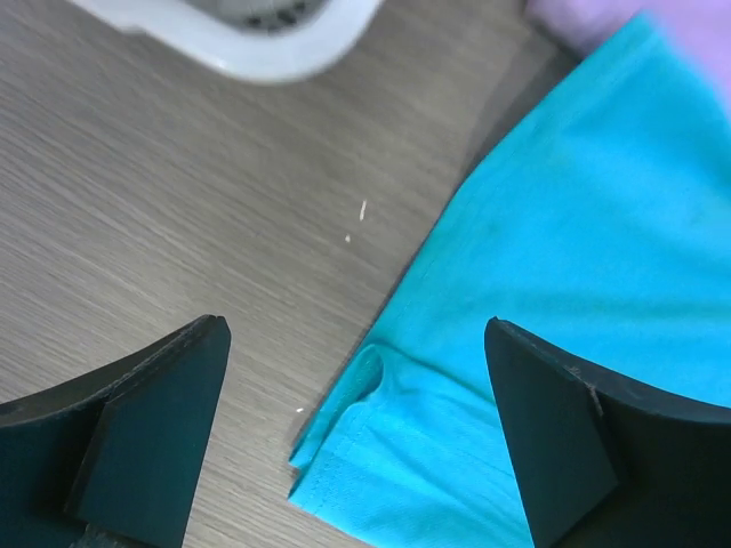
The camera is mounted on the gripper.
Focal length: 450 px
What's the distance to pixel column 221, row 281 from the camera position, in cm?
Approximately 24.7 cm
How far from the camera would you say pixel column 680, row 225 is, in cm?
Approximately 24.3 cm
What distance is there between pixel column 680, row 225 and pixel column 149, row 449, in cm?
Approximately 27.1 cm
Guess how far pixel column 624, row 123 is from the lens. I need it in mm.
Approximately 229 mm
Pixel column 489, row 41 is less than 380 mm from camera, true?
Yes
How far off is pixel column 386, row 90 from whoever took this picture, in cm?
Approximately 24.5 cm
